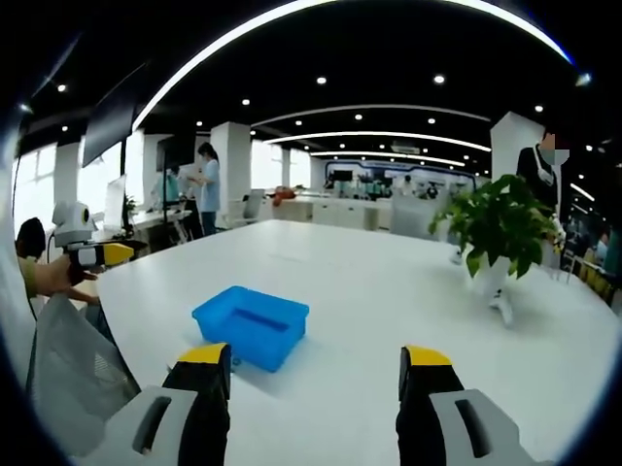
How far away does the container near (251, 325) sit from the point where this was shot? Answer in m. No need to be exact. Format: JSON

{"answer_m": 0.34}

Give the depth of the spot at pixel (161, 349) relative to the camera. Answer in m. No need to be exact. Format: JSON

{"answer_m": 0.24}

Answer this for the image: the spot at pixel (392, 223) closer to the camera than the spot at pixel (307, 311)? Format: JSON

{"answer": false}

